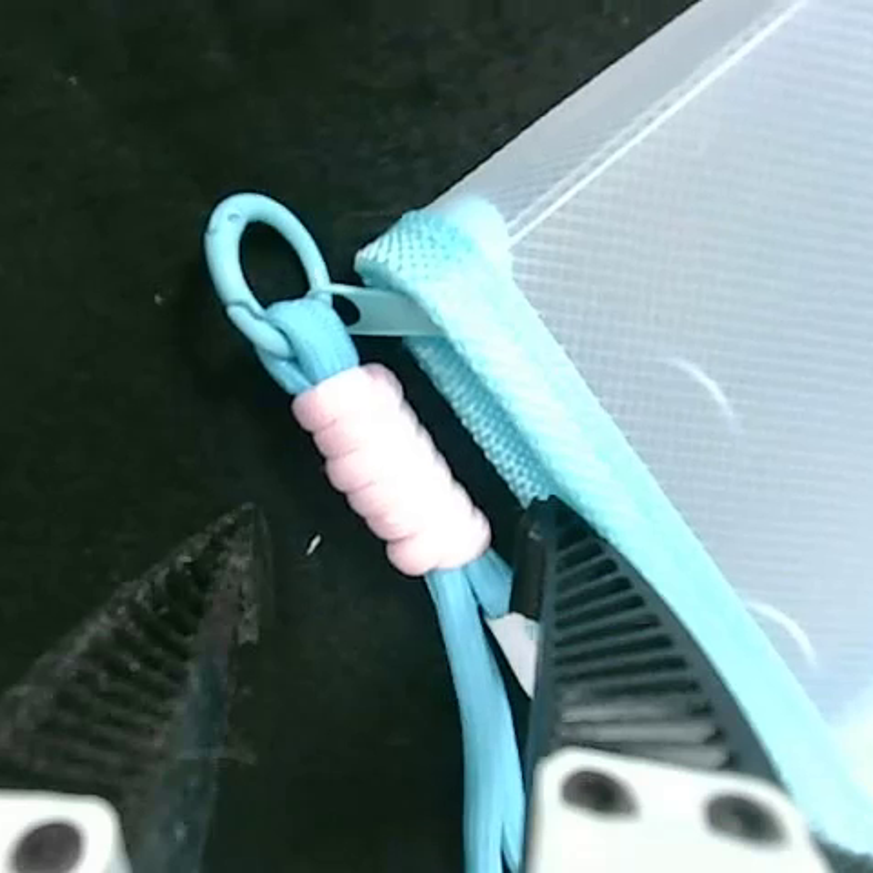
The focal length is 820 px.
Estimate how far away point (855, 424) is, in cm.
14.4
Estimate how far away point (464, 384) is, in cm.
12.6
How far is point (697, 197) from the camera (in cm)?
13.3
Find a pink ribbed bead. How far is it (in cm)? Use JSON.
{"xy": [393, 477], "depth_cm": 12.5}
